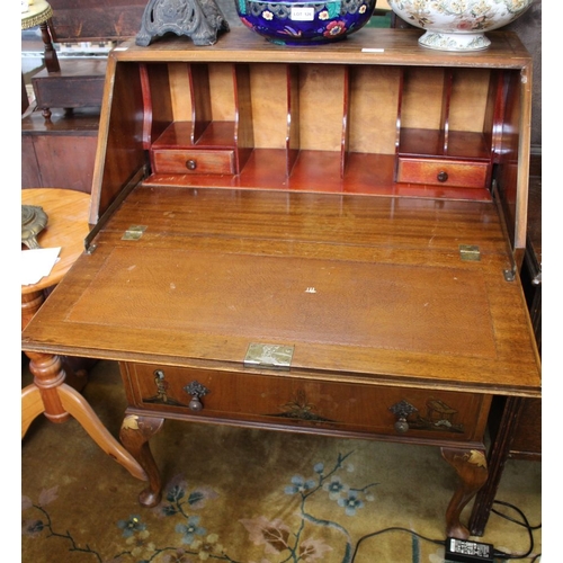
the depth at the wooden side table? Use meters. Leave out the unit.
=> 1.90
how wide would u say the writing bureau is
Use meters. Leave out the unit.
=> 0.75
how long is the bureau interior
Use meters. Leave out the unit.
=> 0.78
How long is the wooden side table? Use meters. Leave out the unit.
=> 0.61
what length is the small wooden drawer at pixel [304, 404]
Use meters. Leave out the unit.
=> 0.60
